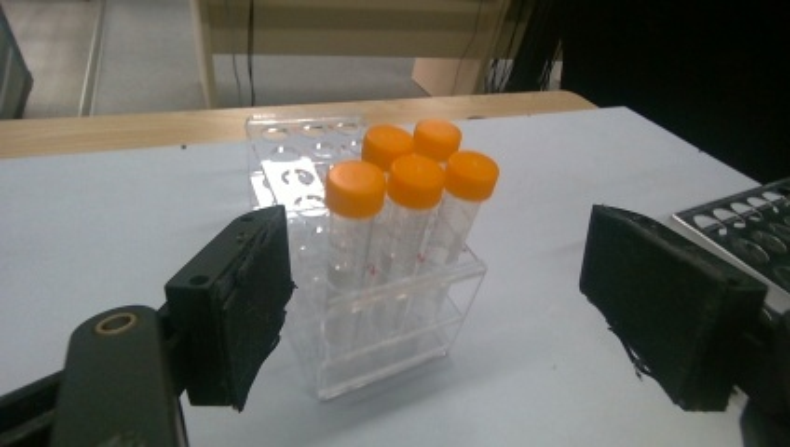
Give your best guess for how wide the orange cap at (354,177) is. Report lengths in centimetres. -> roughly 1.9 cm
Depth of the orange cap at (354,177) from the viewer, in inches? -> It's 5.4 in away.
